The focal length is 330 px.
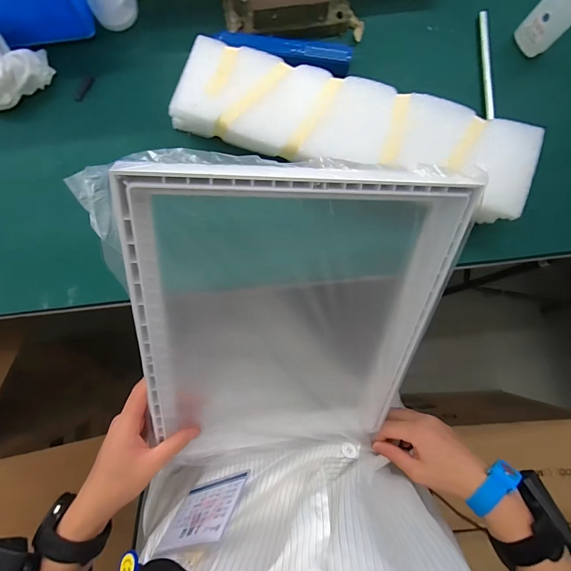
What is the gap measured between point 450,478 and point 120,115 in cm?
54.6

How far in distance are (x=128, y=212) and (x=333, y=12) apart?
0.301 metres

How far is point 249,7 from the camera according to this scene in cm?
32.1

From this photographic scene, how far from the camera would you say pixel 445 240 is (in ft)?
0.959

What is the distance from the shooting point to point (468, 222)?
282mm

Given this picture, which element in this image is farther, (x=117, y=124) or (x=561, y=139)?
(x=561, y=139)

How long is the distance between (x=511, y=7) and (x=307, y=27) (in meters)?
0.214

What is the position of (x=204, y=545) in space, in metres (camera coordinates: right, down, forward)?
(-0.064, 0.205, 0.251)

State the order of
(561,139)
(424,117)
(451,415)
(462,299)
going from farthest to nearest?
(462,299)
(451,415)
(561,139)
(424,117)

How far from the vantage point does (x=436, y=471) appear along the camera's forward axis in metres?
0.384

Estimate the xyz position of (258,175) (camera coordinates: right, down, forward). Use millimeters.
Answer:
(-19, -75, 222)

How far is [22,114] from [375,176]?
363mm

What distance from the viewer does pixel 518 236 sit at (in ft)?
1.380

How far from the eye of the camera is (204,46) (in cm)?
30.3

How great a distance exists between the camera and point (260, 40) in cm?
33.3

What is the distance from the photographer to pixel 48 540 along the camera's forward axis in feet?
0.989

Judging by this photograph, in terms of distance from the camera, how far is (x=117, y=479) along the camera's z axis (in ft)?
1.035

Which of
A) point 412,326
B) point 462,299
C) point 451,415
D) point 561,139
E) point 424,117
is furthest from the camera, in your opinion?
point 462,299

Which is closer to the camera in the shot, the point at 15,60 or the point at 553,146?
the point at 15,60

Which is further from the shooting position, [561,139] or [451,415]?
[451,415]

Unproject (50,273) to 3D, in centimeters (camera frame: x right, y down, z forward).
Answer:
(-23.4, -1.2, 31.4)

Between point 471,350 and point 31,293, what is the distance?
1.061 metres

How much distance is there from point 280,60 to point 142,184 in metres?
0.195
